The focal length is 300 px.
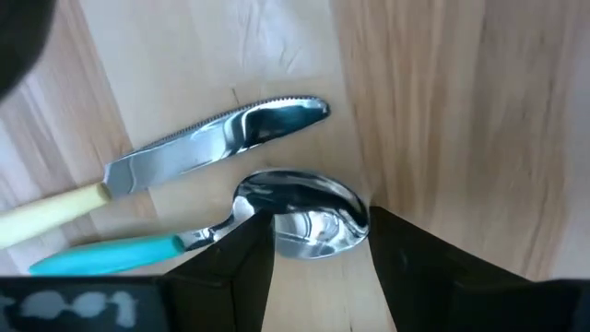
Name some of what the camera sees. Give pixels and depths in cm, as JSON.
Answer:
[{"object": "teal-handled spoon", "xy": [304, 207], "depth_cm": 11.2}, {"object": "cream-handled knife", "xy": [217, 147], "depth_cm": 11.7}]

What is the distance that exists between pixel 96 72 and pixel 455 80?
0.13 meters

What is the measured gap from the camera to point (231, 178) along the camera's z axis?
12.4cm

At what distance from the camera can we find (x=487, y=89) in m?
0.09

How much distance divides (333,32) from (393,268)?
73mm

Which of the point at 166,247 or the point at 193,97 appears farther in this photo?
the point at 166,247

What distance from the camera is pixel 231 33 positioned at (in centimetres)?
10.0

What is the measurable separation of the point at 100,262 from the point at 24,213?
0.170ft

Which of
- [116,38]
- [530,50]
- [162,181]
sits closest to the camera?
[530,50]

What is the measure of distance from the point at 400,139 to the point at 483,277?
52mm

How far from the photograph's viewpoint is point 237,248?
73 mm

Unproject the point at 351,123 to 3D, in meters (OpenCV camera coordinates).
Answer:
(0.019, -0.016, 0.103)

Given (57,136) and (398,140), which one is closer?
(398,140)

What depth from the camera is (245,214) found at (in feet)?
0.40

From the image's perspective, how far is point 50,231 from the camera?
0.550 ft

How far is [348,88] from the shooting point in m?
0.10

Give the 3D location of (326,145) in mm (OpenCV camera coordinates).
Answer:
(11, -9, 108)

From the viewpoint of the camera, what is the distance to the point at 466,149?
9.7cm
